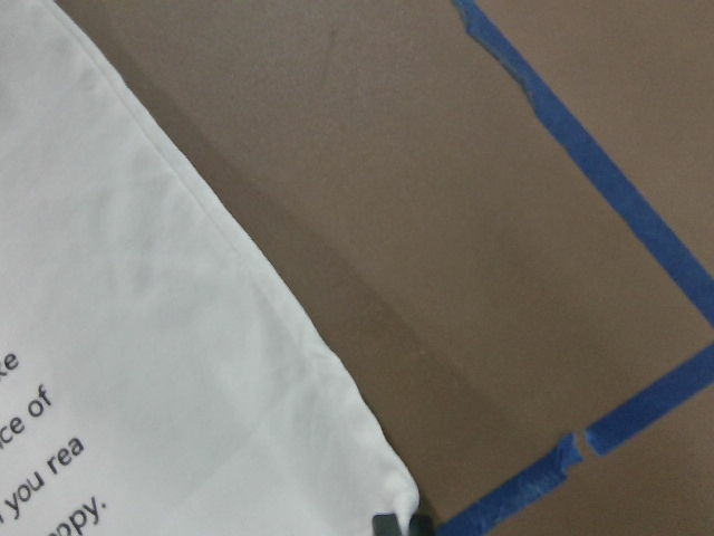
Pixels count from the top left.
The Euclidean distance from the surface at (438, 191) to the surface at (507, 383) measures 7.1 cm.
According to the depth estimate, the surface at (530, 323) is 17.7 cm from the camera.
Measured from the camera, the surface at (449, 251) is 18.4 cm away.
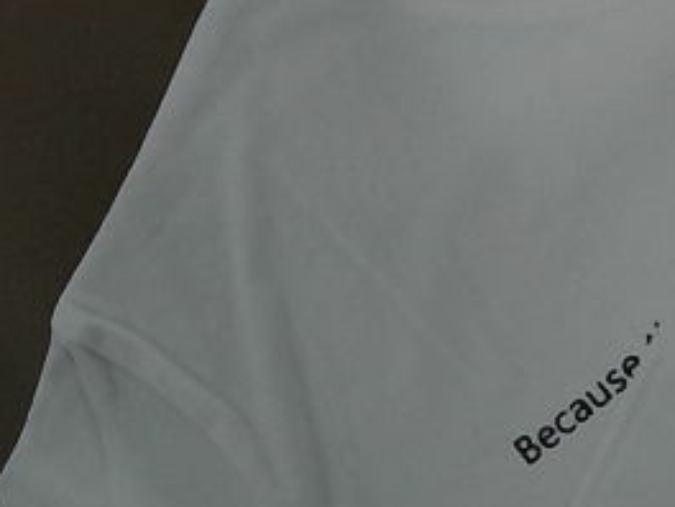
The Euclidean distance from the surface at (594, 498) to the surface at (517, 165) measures 13.8 cm.
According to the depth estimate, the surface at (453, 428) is 35.6 cm from the camera.
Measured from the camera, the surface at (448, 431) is 35.7 cm away.
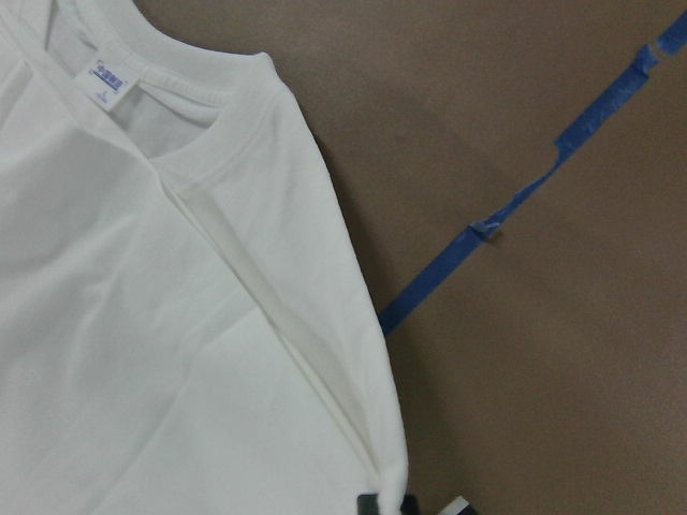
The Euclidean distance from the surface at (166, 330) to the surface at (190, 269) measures 3.2 cm.
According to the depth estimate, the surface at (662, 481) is 20.8 cm from the camera.
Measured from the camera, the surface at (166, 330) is 24.1 cm away.
